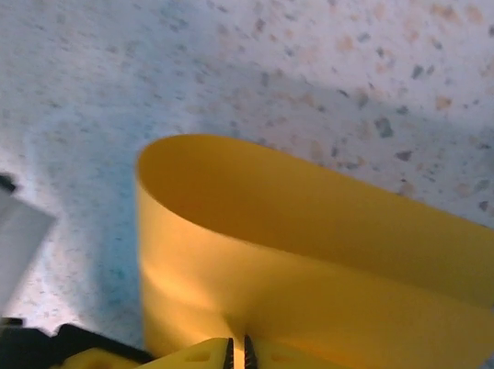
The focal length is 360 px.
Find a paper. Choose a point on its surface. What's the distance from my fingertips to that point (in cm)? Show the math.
Where the fingertips would meet: at (239, 355), depth ≈ 9.3 cm
Paper: at (344, 255), depth ≈ 8.1 cm
Forward = object depth - fingertip depth = 8.1 - 9.3 = -1.2 cm
Right of the fingertips ≈ 2.3 cm
Down from the fingertips ≈ -2.7 cm
Straight-line distance = sqrt(forward^2 + right^2 + down^2) = sqrt((-1.2)^2 + 2.3^2 + (-2.7)^2) = 3.7 cm
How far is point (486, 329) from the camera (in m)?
0.069
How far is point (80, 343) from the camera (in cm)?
12.9
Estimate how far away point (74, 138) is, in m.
0.168
